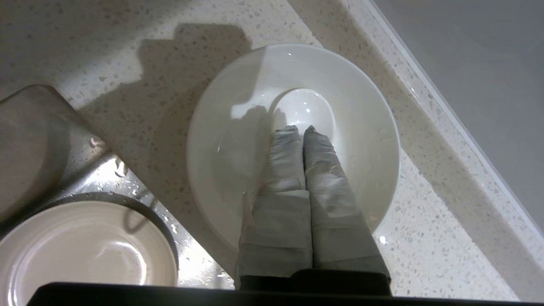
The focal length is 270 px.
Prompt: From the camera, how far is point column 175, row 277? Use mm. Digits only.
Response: 345

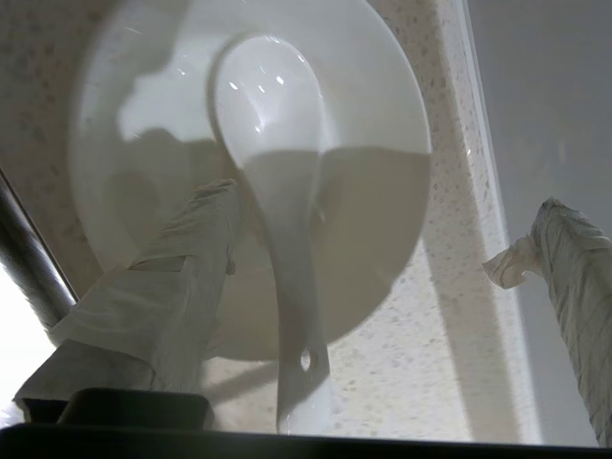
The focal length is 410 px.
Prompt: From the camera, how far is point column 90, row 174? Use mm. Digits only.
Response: 139

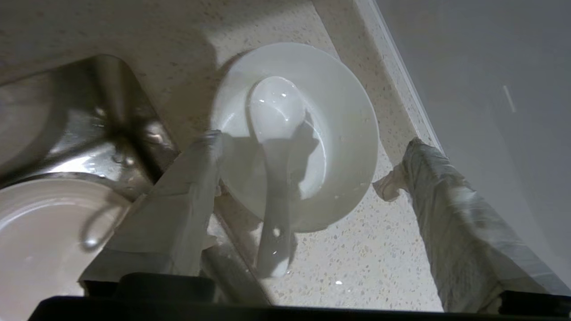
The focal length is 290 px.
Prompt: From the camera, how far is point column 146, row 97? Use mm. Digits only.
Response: 198

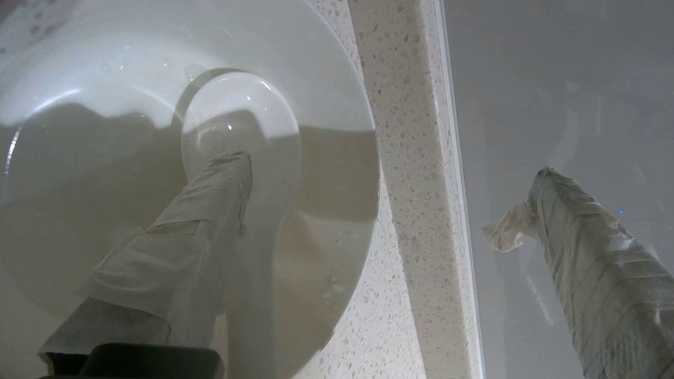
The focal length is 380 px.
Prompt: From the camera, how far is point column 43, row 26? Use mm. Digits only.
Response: 107

